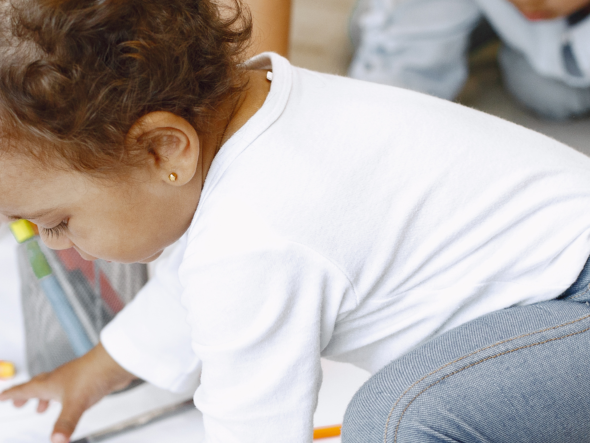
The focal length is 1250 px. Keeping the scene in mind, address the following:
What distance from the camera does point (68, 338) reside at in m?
0.93

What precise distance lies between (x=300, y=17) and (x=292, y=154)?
1011 millimetres

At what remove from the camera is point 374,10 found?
56.9 inches

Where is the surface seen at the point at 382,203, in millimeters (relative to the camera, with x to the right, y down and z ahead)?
(48, -10, 691)

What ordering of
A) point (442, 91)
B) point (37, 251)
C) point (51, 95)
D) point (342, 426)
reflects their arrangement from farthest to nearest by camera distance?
1. point (442, 91)
2. point (37, 251)
3. point (342, 426)
4. point (51, 95)

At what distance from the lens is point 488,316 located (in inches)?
28.8

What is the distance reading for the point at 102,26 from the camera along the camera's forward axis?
0.62 metres

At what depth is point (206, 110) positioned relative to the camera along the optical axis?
2.21ft

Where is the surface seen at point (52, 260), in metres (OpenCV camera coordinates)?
(-0.18, 0.03, 0.93)

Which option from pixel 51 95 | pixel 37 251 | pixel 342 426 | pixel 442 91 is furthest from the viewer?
pixel 442 91

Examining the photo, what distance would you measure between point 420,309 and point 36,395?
33 centimetres

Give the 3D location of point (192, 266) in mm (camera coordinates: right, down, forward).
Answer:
(-55, 24, 674)

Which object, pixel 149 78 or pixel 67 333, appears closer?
pixel 149 78

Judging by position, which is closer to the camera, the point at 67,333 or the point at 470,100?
the point at 67,333

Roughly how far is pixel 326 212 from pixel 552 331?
15 cm

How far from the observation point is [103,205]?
666 millimetres

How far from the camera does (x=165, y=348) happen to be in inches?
33.6

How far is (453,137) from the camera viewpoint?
0.72 metres

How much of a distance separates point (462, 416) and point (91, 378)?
0.32 metres

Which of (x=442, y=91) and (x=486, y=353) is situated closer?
(x=486, y=353)

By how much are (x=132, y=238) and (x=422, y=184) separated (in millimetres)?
165

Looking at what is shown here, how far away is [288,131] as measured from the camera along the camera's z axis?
2.25 feet

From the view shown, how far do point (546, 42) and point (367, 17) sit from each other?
0.21 m
